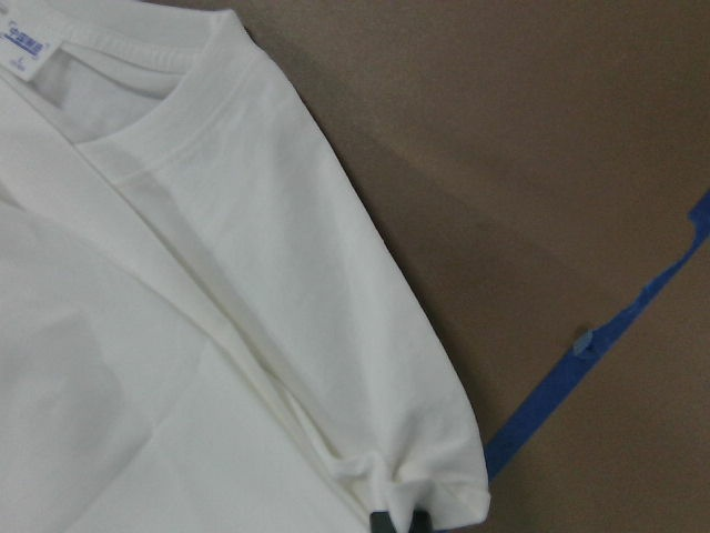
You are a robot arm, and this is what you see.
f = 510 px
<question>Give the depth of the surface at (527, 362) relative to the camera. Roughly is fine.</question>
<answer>8 in</answer>
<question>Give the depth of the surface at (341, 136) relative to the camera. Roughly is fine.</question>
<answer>8 in</answer>
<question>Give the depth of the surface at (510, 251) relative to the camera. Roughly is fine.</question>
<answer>8 in</answer>
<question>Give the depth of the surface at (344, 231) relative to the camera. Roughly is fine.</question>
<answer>7 in</answer>
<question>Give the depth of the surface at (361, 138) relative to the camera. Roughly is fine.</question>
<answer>8 in</answer>
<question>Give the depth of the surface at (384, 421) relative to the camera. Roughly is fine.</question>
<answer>6 in</answer>
